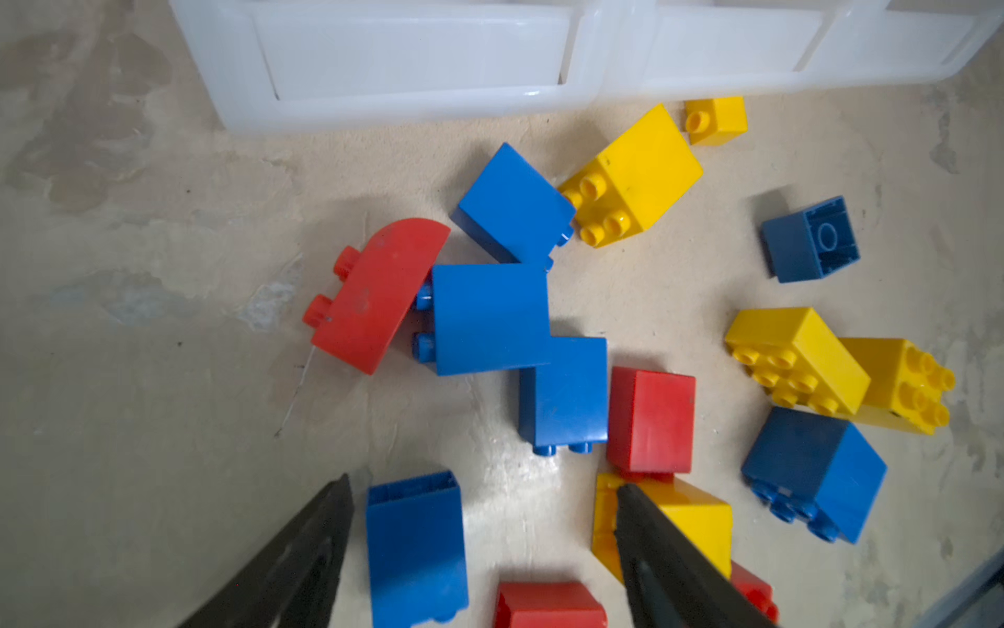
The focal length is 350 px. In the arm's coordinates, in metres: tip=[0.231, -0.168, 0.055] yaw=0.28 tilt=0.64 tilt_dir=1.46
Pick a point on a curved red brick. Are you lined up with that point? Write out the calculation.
Curved red brick: pixel (374, 295)
Where the gripper would land, going straight down: (450, 458)
Gap right in the picture ≈ -0.029 m
Gap up in the picture ≈ 0.054 m
Picture right, in the arm's axes = (cos(yaw), sin(yaw)) = (cos(0.28), sin(0.28)) = (0.961, 0.276)
Picture up, in the arm's axes = (-sin(yaw), cos(yaw)) = (-0.276, 0.961)
Move = gap right × picture right + gap up × picture up = -0.029 × (0.961, 0.276) + 0.054 × (-0.276, 0.961) = (-0.043, 0.044) m
New position = tip + move = (0.231, -0.168) + (-0.043, 0.044) = (0.188, -0.124) m
Distance to move = √((-0.043)² + 0.044²) = 0.062 m
Lined up (within 0.02 m)? 0.062 ≥ 0.02, so no
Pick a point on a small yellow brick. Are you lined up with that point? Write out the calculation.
Small yellow brick: pixel (714, 119)
Where the gripper would land, going straight down: (450, 458)
Gap right in the picture ≈ 0.121 m
Gap up in the picture ≈ 0.140 m
Picture right, in the arm's axes = (cos(yaw), sin(yaw)) = (cos(0.28), sin(0.28)) = (0.961, 0.276)
Picture up, in the arm's axes = (-sin(yaw), cos(yaw)) = (-0.276, 0.961)
Move = gap right × picture right + gap up × picture up = 0.121 × (0.961, 0.276) + 0.140 × (-0.276, 0.961) = (0.078, 0.168) m
New position = tip + move = (0.231, -0.168) + (0.078, 0.168) = (0.309, 0.000) m
Distance to move = √(0.078² + 0.168²) = 0.185 m
Lined up (within 0.02 m)? 0.185 ≥ 0.02, so no
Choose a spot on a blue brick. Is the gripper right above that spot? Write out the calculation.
Blue brick: pixel (416, 543)
Where the gripper would land, going straight down: (450, 458)
Gap right in the picture ≈ -0.014 m
Gap up in the picture ≈ -0.020 m
Picture right, in the arm's axes = (cos(yaw), sin(yaw)) = (cos(0.28), sin(0.28)) = (0.961, 0.276)
Picture up, in the arm's axes = (-sin(yaw), cos(yaw)) = (-0.276, 0.961)
Move = gap right × picture right + gap up × picture up = -0.014 × (0.961, 0.276) + (-0.020) × (-0.276, 0.961) = (-0.008, -0.023) m
New position = tip + move = (0.231, -0.168) + (-0.008, -0.023) = (0.223, -0.191) m
Distance to move = √((-0.008)² + (-0.023)²) = 0.024 m
Lined up (within 0.02 m)? 0.024 ≥ 0.02, so no
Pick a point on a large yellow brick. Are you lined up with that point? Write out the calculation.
Large yellow brick: pixel (633, 177)
Where the gripper would land, going straight down: (450, 458)
Gap right in the picture ≈ 0.062 m
Gap up in the picture ≈ 0.099 m
Picture right, in the arm's axes = (cos(yaw), sin(yaw)) = (cos(0.28), sin(0.28)) = (0.961, 0.276)
Picture up, in the arm's axes = (-sin(yaw), cos(yaw)) = (-0.276, 0.961)
Move = gap right × picture right + gap up × picture up = 0.062 × (0.961, 0.276) + 0.099 × (-0.276, 0.961) = (0.032, 0.112) m
New position = tip + move = (0.231, -0.168) + (0.032, 0.112) = (0.263, -0.056) m
Distance to move = √(0.032² + 0.112²) = 0.116 m
Lined up (within 0.02 m)? 0.116 ≥ 0.02, so no
